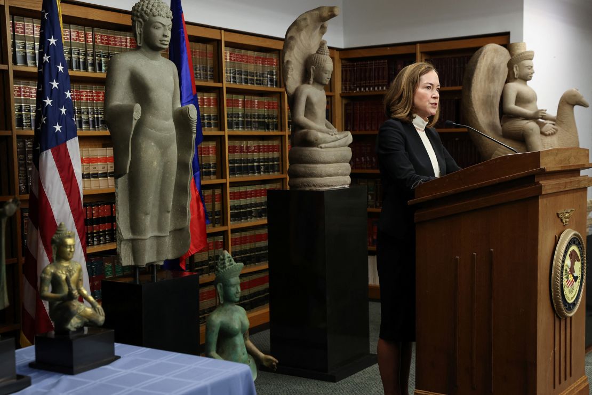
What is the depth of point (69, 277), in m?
1.755
